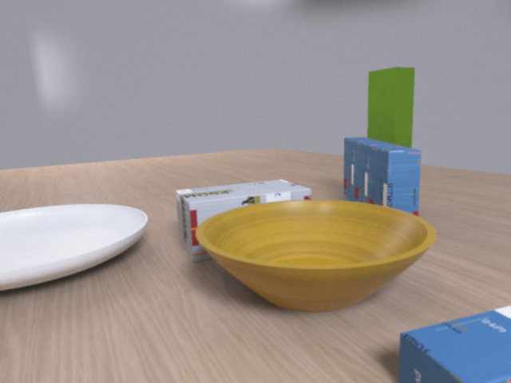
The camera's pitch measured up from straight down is 79°.
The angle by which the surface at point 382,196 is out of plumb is 0°.
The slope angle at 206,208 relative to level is 90°.
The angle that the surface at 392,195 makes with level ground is 90°.
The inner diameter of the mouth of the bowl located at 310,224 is 0.134 m.
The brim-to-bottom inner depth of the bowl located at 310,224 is 0.035 m.
